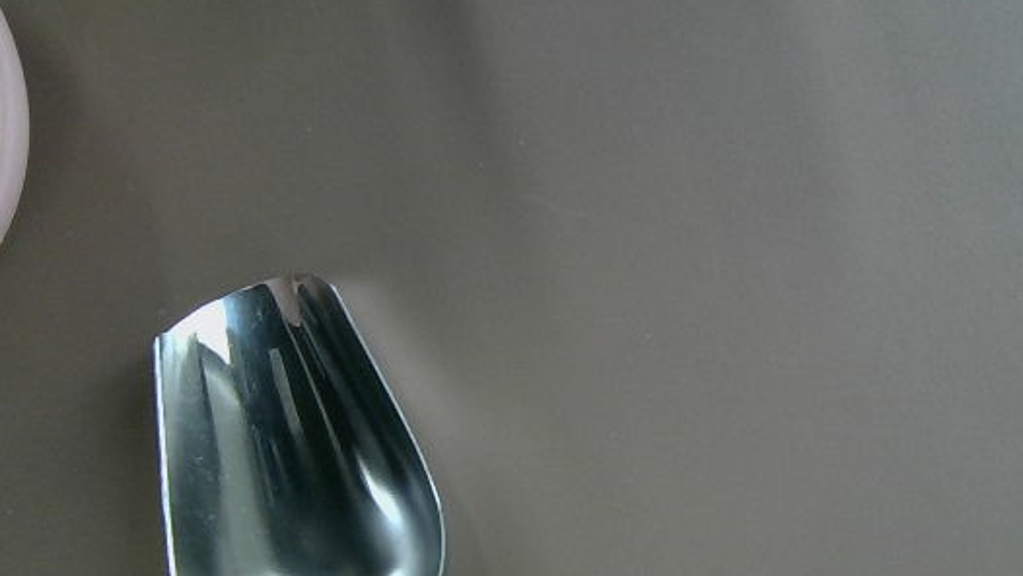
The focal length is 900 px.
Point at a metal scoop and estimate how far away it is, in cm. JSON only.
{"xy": [304, 495], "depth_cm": 33.0}
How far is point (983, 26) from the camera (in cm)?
34.1
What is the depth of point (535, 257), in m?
0.348
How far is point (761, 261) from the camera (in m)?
0.348
